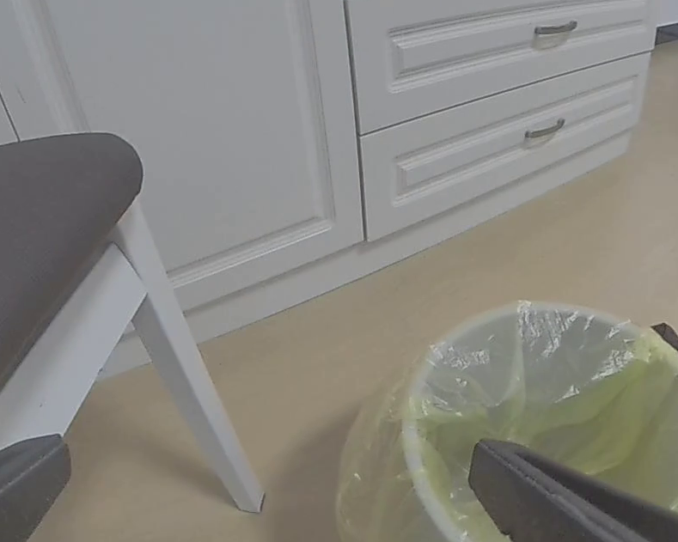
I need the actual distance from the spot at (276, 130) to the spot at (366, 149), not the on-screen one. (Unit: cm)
14.2 cm

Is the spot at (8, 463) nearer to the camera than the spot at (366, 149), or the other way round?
the spot at (8, 463)

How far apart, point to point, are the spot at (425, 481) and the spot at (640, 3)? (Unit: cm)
101.4 cm

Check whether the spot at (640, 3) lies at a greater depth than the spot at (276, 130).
yes

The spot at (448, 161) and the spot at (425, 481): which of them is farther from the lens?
the spot at (448, 161)

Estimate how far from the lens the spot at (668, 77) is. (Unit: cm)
143.3 cm

